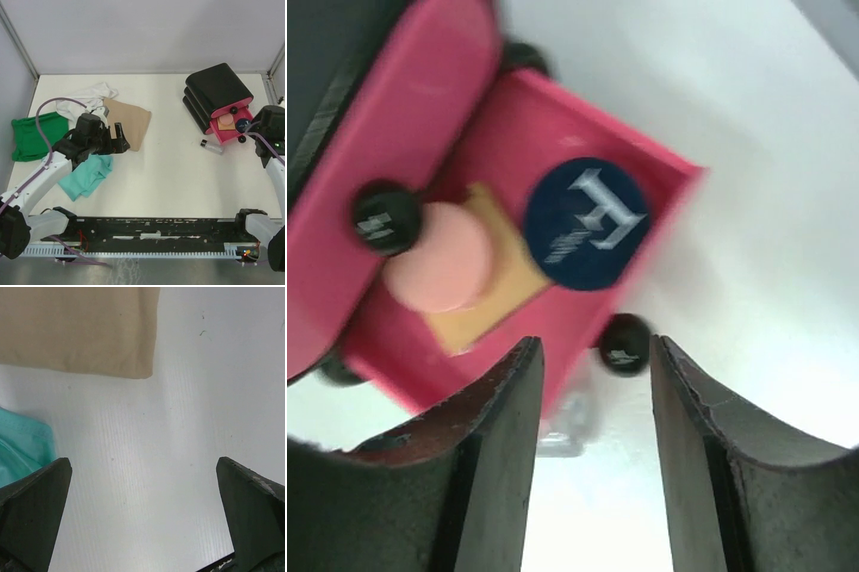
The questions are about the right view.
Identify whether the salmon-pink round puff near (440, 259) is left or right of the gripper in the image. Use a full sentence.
To grasp the salmon-pink round puff near (440, 259), the jaws have to slide left.
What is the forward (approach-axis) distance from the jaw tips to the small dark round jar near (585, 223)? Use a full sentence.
Looking down the gripper's axis, the fingertips are behind the small dark round jar near (585, 223) by 9.2 centimeters.
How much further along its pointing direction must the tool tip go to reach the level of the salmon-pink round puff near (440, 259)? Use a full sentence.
To be level with the salmon-pink round puff near (440, 259), the gripper must still advance 8.5 centimeters.
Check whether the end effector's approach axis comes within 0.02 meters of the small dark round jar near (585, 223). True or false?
false
